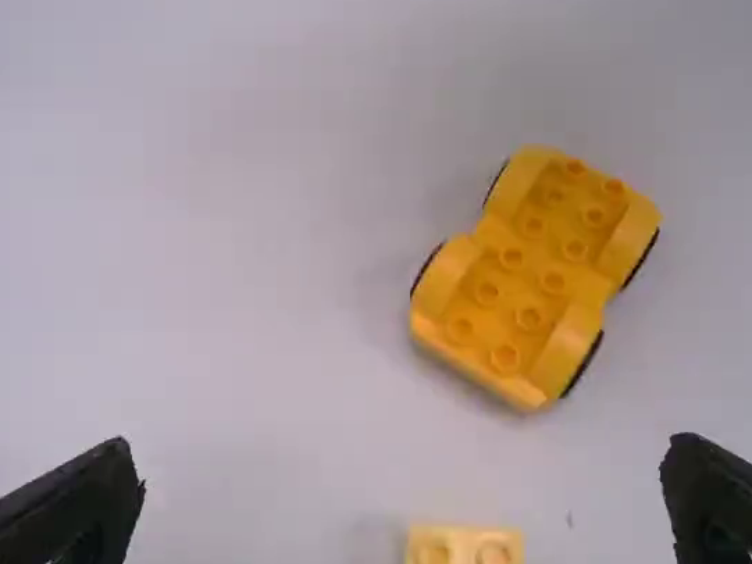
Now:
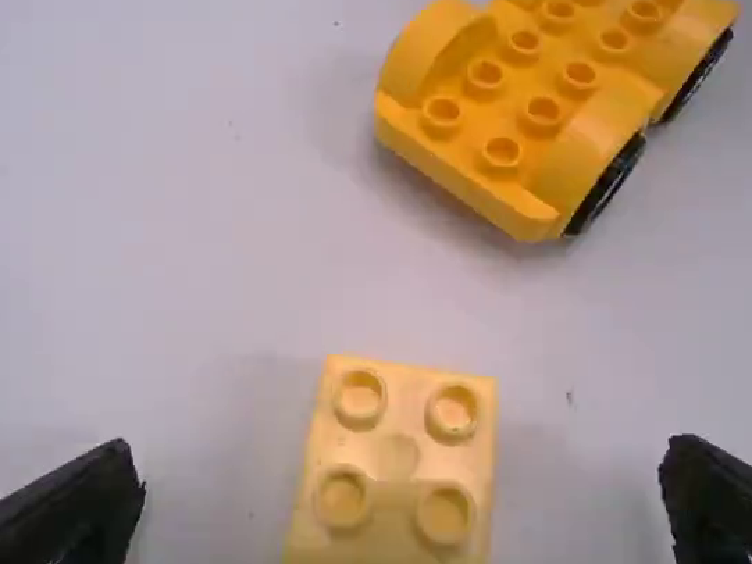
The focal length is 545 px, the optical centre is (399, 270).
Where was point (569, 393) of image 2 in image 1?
[568, 518]
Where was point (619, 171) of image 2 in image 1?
[589, 357]
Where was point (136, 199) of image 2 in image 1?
[241, 399]
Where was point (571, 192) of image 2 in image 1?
[558, 383]
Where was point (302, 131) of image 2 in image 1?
[352, 327]
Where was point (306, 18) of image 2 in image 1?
[340, 225]
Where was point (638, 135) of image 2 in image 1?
[600, 332]
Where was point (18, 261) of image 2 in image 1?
[165, 460]
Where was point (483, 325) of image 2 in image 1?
[503, 473]
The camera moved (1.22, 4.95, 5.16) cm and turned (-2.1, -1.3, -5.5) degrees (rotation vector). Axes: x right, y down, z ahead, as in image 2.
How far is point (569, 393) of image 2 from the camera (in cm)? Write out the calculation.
Match in image 1: (568, 518)
Lens distortion: small
Corrected for the turn = (568, 518) rotated by (2.1, 1.3, 5.5) degrees = (555, 511)
Parallax in y = 511 - 393 = 118 px
Pixels from centre = 511 - 270 = 241 px
Depth = (focal length × move down - pixels from centre × move ahead) / parallax = (545 × 4.95 - 241 × 5.16) / 118 = (2697.75 - 1243.56) / 118 = 1454.19 / 118 = 12.3 cm
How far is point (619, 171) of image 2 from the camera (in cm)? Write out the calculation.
Match in image 1: (589, 357)
Lens distortion: small
Corrected for the turn = (589, 357) rotated by (2.1, 1.3, 5.5) degrees = (594, 356)
Parallax in y = 356 - 171 = 185 px
Pixels from centre = 356 - 270 = 86 px
Depth = (focal length × move down - pixels from centre × move ahead) / parallax = (545 × 4.95 - 86 × 5.16) / 185 = (2697.75 - 443.76) / 185 = 2253.99 / 185 = 12.2 cm
